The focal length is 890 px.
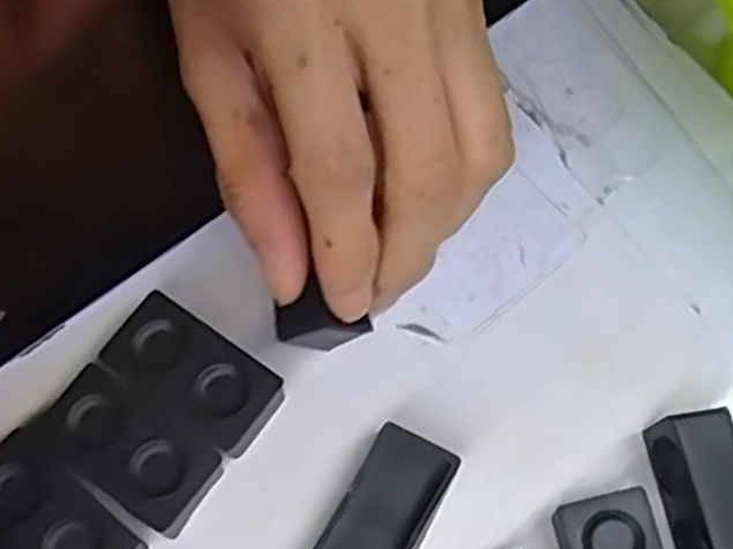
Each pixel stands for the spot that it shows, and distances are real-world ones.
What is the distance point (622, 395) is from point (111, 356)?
0.135 metres

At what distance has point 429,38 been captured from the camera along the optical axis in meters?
0.205

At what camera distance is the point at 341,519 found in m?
0.224

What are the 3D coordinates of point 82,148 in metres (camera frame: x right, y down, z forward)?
(-0.082, -0.036, 0.266)

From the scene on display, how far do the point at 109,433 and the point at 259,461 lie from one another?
0.038 meters

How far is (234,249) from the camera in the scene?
24.7cm

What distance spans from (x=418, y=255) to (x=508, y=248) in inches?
1.55

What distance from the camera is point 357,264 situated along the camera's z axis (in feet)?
0.700

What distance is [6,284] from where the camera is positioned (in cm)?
30.8

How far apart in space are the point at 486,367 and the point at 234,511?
0.250 feet

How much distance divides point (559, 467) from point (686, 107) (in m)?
0.117

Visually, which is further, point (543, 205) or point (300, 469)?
point (543, 205)

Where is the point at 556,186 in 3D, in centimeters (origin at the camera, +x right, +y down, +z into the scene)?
(5.6, -2.6, 26.0)

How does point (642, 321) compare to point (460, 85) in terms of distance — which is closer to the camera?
point (460, 85)

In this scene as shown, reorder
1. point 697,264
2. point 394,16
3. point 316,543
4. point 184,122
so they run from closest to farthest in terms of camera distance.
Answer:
point 394,16, point 316,543, point 697,264, point 184,122

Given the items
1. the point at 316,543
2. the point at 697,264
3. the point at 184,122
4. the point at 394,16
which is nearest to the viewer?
the point at 394,16

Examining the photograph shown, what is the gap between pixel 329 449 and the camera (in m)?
0.234

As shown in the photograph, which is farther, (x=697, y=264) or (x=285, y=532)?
(x=697, y=264)

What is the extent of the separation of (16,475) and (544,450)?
13.2 cm

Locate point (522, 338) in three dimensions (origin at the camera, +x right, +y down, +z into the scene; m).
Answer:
(0.043, 0.018, 0.243)

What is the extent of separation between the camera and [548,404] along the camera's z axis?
237mm

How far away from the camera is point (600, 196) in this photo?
10.17 inches

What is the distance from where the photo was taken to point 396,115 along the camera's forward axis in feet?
0.674
